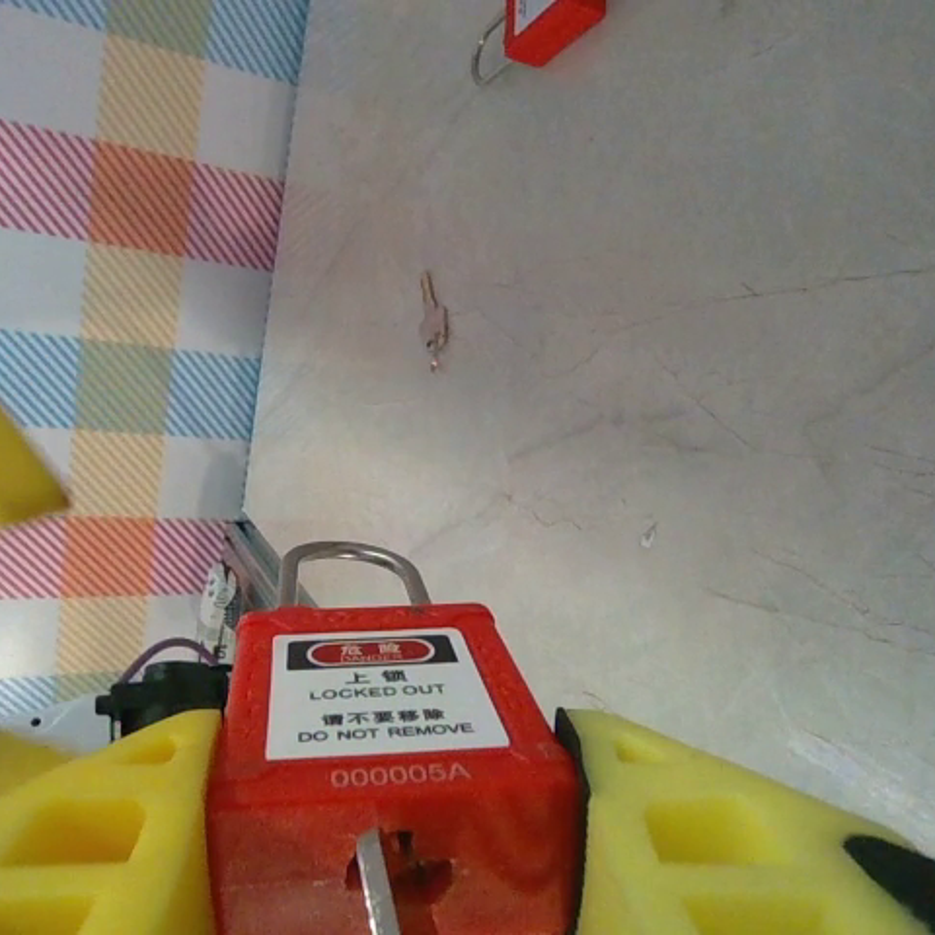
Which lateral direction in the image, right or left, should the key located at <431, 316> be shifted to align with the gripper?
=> Left.
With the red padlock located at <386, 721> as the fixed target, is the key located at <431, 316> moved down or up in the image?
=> Down.
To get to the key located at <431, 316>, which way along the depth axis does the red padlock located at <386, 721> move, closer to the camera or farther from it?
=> Farther.
